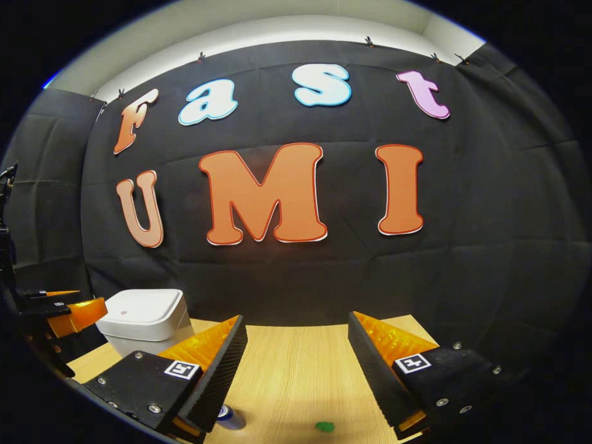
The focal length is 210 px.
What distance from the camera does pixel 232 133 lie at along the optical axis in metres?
0.59

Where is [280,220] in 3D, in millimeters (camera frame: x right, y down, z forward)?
(-43, -5, 571)

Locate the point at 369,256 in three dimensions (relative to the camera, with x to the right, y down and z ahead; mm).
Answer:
(214, 107, 575)

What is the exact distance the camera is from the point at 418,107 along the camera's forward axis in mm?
534

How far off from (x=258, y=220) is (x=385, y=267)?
0.40m

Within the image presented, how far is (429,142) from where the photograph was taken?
537 millimetres

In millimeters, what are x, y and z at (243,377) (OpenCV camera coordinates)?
(-121, 420, 359)

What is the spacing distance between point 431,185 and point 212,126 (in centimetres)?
72.2

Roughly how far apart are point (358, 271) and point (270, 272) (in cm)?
26.0

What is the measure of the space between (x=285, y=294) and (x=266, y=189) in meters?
0.35

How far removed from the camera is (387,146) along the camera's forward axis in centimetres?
54.4

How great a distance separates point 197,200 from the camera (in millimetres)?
605

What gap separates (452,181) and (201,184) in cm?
80.3

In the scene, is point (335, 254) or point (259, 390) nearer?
point (259, 390)

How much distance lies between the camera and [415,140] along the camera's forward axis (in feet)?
1.77

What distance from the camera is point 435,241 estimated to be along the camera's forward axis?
557mm

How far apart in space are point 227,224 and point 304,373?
502 millimetres

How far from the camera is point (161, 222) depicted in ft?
2.04

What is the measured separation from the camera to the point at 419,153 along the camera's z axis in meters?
0.54

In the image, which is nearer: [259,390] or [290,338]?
[259,390]

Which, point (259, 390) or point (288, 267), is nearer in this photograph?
point (259, 390)
